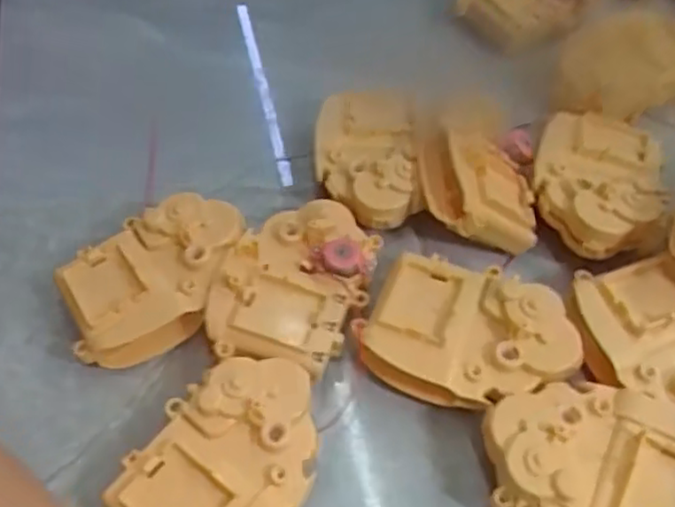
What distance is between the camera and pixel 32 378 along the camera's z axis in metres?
0.355

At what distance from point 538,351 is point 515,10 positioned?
0.988 ft

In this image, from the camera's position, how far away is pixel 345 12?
57.0 cm

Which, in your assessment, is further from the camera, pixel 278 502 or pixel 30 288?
pixel 30 288

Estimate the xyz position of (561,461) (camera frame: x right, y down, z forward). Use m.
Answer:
(0.094, 0.088, 0.292)

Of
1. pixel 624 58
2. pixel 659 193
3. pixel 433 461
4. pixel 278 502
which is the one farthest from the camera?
pixel 624 58

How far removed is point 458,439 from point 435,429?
12mm

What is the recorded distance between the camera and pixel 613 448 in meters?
0.302

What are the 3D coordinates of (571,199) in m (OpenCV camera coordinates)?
(0.127, -0.029, 0.376)

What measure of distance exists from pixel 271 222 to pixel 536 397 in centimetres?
16.0

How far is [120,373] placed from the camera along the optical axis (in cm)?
35.6

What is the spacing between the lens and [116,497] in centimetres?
29.1

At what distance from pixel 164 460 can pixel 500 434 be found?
14.7 centimetres

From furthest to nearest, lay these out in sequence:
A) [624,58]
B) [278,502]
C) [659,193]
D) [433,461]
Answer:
[624,58] > [659,193] > [433,461] > [278,502]

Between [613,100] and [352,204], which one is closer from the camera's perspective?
[352,204]

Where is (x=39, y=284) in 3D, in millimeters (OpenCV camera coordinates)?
(-165, 17, 383)

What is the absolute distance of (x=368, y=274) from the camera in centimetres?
36.1

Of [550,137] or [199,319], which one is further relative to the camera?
[550,137]

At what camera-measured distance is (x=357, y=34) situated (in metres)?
0.566

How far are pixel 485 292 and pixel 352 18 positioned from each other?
31.3 cm

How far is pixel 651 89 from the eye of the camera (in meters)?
0.445

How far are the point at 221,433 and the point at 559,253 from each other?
8.45 inches

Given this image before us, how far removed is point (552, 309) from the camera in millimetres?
335
